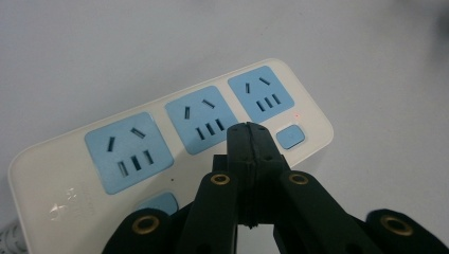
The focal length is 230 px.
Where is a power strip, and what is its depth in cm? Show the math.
Pixel: (126, 164)
Edge pixels: (19, 217), (315, 103)
Apparent size = √((315 − 19)² + (217 − 103)²) = 317 px
Real size ≈ 16.6 cm
Distance from the camera = focal length × real size ÷ apparent size = 230 × 16.6 ÷ 317 = 12.0 cm
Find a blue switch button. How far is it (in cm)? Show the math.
Pixel: (290, 137)
Edge pixels: (286, 128), (295, 146)
Apparent size = √((295 − 286)² + (146 − 128)²) = 20 px
Real size ≈ 1.2 cm
Distance from the camera = focal length × real size ÷ apparent size = 230 × 1.2 ÷ 20 = 13.8 cm
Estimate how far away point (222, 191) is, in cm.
6.6
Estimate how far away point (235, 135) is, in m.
0.09
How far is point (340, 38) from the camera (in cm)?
23.2
